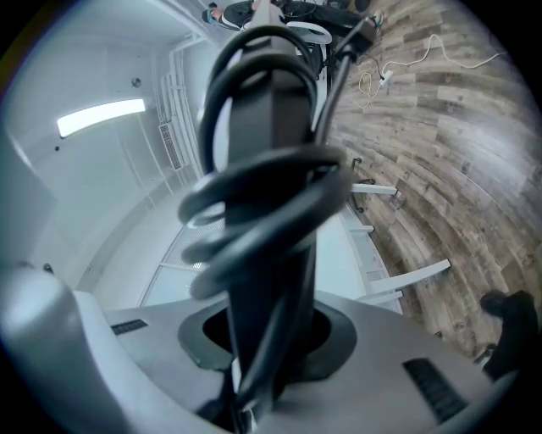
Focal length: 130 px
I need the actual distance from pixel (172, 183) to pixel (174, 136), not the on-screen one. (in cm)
~103.9 cm.
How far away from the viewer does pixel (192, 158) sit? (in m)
~2.105 m.
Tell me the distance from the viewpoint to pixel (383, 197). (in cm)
~100.5 cm.
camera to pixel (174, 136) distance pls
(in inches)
~64.7 in.
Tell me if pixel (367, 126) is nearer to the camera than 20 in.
No.
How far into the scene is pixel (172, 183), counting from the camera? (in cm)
~230.2 cm.
